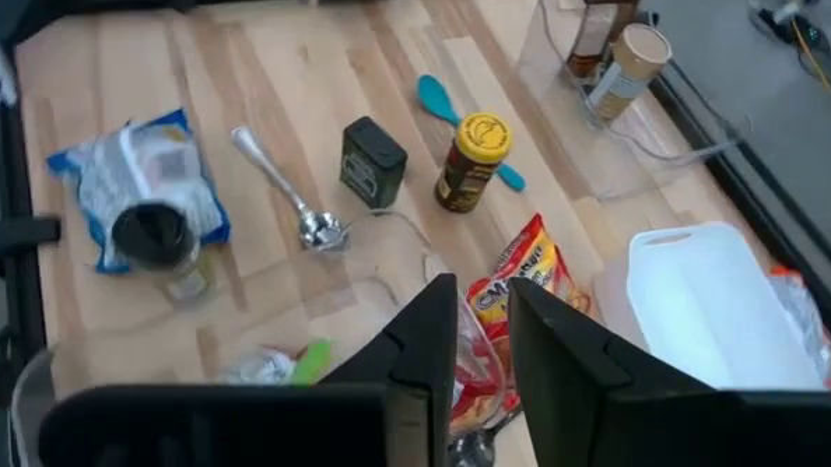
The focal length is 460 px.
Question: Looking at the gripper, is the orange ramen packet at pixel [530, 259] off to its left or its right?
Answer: right

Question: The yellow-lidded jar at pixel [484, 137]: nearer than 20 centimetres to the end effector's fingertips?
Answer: no

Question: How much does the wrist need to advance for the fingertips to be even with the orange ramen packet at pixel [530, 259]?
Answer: 27.0 centimetres

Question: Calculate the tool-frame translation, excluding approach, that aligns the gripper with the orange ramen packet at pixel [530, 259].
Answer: right: 6.7 centimetres and down: 12.1 centimetres

